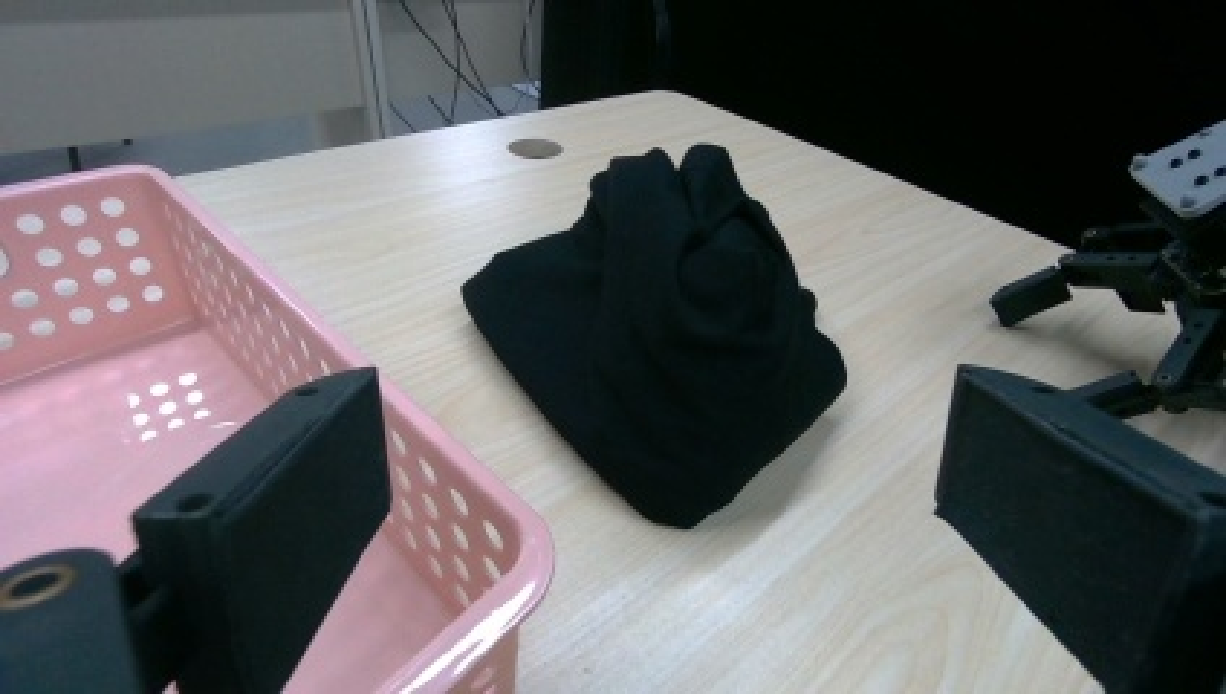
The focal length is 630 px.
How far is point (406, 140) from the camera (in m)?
0.56
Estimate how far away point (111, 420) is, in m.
0.28
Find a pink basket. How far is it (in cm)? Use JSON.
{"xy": [160, 339], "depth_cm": 31.9}
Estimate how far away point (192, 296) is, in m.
0.32
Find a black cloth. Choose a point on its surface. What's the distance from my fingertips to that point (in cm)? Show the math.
Where the fingertips would meet: at (666, 389), depth ~ 11.4 cm
Black cloth: at (646, 310), depth ~ 23.8 cm
Ahead = object depth - fingertip depth = 23.8 - 11.4 = 12.4 cm
Right of the fingertips ~ 0.3 cm
Down from the fingertips ~ -2.1 cm
Distance = sqrt(ahead**2 + right**2 + down**2) = sqrt(12.4**2 + 0.3**2 + (-2.1)**2) = 12.6 cm
